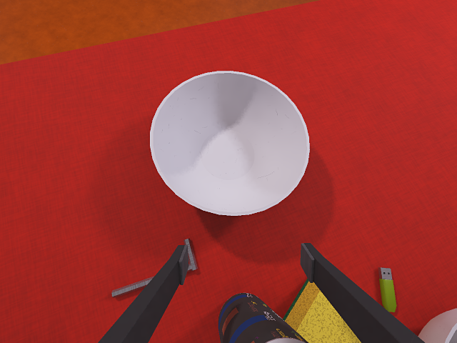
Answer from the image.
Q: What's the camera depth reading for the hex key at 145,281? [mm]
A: Around 226 mm
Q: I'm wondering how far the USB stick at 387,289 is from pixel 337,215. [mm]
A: Around 91 mm
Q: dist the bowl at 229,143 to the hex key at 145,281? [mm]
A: Around 180 mm
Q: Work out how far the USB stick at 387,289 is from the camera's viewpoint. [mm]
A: Around 245 mm
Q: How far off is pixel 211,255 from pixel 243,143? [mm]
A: Around 139 mm
